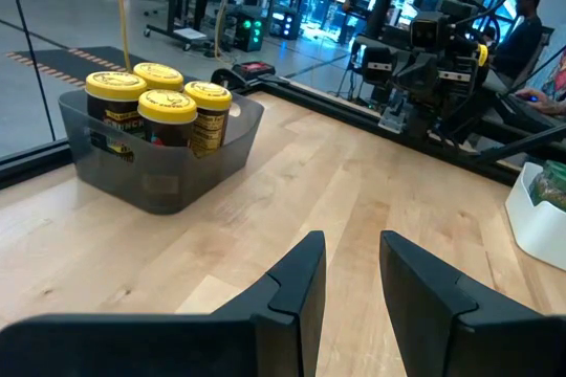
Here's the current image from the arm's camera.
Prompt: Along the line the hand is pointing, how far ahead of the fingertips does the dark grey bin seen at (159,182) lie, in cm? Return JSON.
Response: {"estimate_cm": 20.4}

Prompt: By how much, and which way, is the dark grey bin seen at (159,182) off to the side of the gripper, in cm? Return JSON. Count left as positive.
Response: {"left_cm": 16.0}

